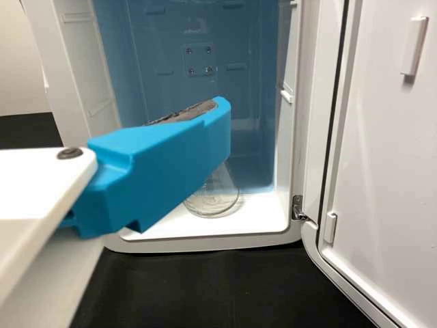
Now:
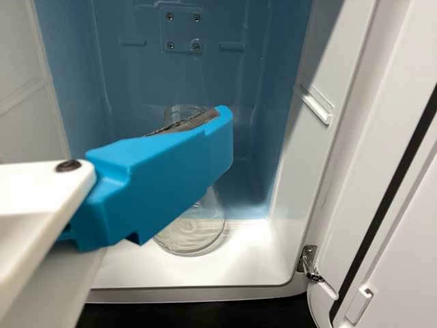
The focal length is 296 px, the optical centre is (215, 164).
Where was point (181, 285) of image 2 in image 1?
[208, 231]
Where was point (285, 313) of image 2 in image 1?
[287, 255]
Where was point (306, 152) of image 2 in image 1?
[285, 127]
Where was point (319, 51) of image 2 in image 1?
[284, 60]
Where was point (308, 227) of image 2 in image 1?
[294, 181]
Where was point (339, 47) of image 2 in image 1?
[291, 54]
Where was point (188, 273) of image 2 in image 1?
[212, 225]
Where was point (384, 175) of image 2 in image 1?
[324, 126]
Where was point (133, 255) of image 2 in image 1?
[174, 215]
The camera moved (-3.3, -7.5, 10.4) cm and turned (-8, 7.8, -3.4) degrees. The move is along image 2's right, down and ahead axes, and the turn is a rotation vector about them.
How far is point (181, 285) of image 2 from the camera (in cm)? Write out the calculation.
Same point in image 1: (208, 231)
Lens distortion: small
With the camera's turn undone = (208, 231) rotated by (8, -7.8, 3.4) degrees = (165, 187)
Disparity in y = 187 - 285 = -98 px
Pixels from centre = 187 - 164 = 23 px
Depth = (focal length · move down - pixels from centre · move ahead) / disparity = (296 · (-7.5) - 23 · 10.4) / (-98) = (-2220 - 239.2) / (-98) = -2459.2 / (-98) = 25.1 cm
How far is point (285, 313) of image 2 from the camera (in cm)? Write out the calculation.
Same point in image 1: (287, 255)
Lens distortion: small
With the camera's turn undone = (287, 255) rotated by (8, -7.8, 3.4) degrees = (240, 213)
Disparity in y = 213 - 313 = -100 px
Pixels from centre = 213 - 164 = 49 px
Depth = (focal length · move down - pixels from centre · move ahead) / disparity = (296 · (-7.5) - 49 · 10.4) / (-100) = (-2220 - 509.6) / (-100) = -2729.6 / (-100) = 27.3 cm
